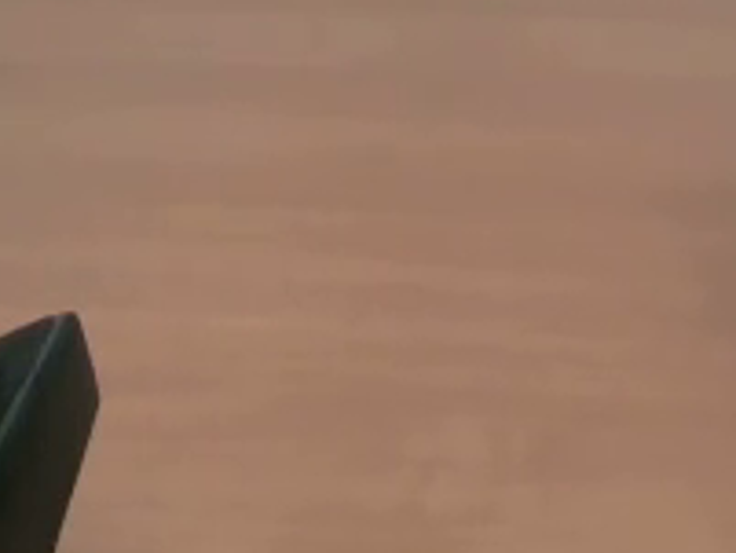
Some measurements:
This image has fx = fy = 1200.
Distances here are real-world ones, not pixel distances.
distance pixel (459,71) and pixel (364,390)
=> About 272 mm.
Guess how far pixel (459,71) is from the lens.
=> About 664 mm.
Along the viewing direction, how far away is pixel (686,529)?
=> About 382 mm.
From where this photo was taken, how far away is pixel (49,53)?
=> About 694 mm.
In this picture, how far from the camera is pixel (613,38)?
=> About 697 mm.
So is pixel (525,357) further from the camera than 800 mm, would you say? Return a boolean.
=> False
